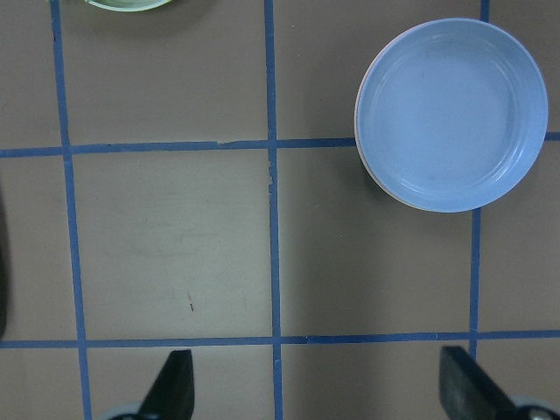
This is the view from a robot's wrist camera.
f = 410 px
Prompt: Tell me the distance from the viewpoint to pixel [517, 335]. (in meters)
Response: around 0.499 m

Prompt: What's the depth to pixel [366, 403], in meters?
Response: around 0.510 m

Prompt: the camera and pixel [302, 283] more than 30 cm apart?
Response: yes

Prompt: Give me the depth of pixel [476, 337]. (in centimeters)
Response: around 49.9 cm

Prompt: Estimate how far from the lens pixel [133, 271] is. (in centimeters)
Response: around 49.3 cm

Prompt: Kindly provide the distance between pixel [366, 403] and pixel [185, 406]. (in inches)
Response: around 17.2 in

